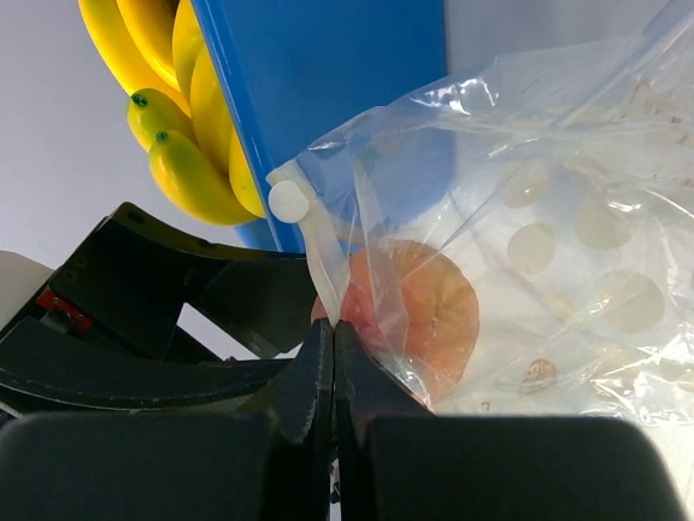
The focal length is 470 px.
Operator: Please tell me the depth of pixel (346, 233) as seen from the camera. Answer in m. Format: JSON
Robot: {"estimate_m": 0.171}
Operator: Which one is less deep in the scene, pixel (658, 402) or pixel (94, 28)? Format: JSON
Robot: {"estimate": "pixel (658, 402)"}
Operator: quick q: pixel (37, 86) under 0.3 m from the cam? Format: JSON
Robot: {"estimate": false}
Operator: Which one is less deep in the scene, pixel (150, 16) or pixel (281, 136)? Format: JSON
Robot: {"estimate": "pixel (281, 136)"}
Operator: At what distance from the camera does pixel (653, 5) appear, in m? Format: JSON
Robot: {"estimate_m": 0.154}
